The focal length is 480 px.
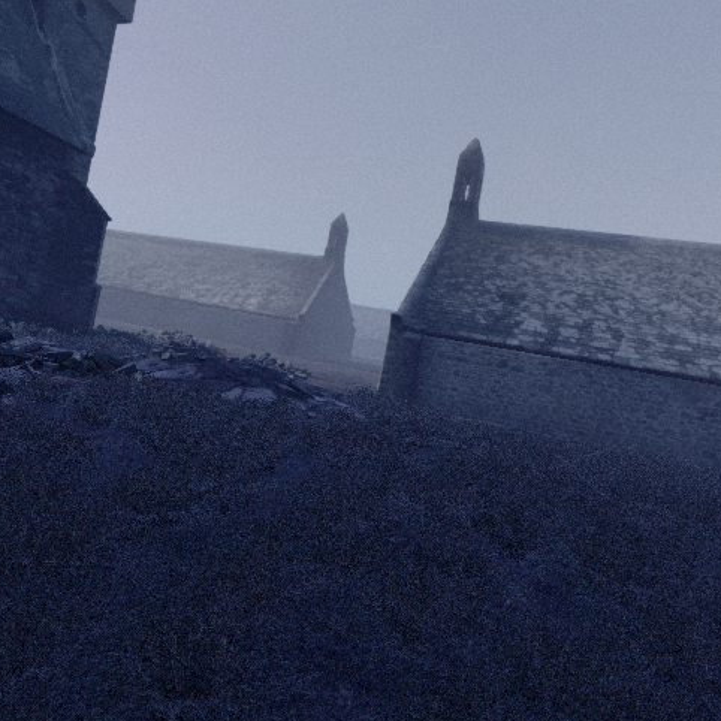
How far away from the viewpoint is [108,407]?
7.49 meters

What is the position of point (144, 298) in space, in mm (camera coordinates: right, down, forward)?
(-18860, -5471, 41468)

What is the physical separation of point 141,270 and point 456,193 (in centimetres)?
3248

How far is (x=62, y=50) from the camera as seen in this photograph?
1806 centimetres

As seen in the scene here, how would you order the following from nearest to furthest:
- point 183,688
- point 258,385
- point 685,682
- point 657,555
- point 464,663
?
point 183,688
point 464,663
point 685,682
point 657,555
point 258,385

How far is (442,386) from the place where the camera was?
18.1 metres

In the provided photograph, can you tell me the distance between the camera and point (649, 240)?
2183 cm

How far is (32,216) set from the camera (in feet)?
52.2

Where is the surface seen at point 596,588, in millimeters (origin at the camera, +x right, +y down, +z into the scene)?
(2090, 2019, 4324)

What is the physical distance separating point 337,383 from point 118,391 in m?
13.3

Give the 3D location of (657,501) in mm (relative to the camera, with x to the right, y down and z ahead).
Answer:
(4600, 2180, 7512)

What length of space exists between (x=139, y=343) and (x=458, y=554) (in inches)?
788

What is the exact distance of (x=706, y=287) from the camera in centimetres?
1896

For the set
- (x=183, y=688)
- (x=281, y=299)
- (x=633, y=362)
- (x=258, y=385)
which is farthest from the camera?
(x=281, y=299)

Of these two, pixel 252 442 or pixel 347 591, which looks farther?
pixel 252 442

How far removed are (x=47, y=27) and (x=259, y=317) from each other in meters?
23.0

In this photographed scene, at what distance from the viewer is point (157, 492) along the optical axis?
13.4ft

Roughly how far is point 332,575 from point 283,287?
38.4m

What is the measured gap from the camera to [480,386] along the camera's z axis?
17694 millimetres

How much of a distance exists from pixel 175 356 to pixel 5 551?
1159 centimetres

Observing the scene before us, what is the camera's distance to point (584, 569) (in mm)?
4327

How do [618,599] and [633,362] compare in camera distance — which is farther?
[633,362]

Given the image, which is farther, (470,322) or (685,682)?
(470,322)
